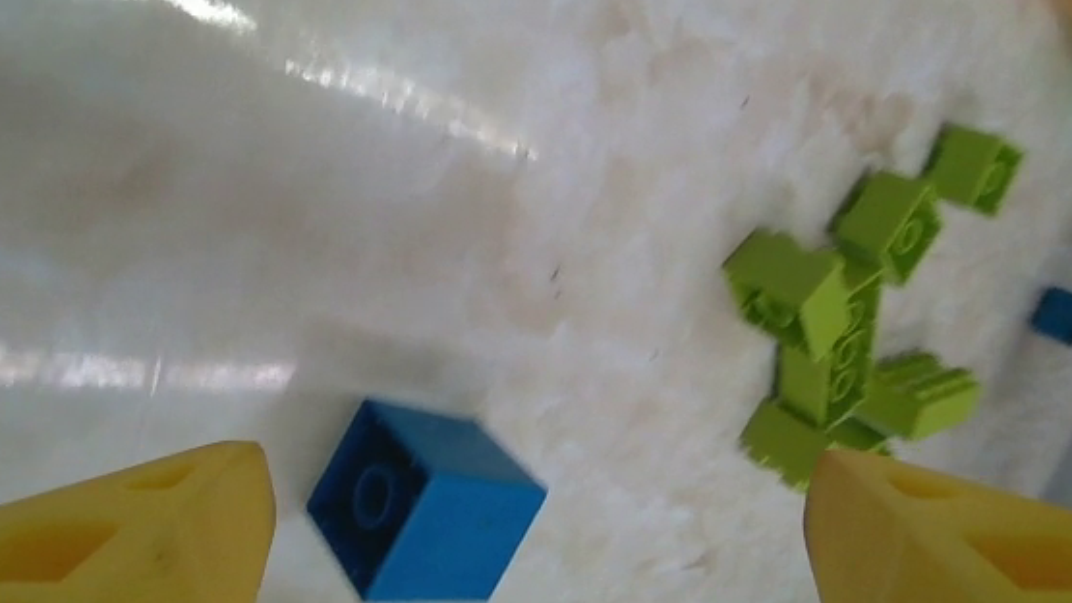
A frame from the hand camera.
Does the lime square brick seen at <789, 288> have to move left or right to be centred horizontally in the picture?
left

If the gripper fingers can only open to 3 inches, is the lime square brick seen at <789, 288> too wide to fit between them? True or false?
false

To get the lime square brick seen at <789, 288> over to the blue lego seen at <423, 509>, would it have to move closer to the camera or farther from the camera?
closer

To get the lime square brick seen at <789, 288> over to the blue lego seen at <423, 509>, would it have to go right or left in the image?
left

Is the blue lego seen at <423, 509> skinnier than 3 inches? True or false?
true

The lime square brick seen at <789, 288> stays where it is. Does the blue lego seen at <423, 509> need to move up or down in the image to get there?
up

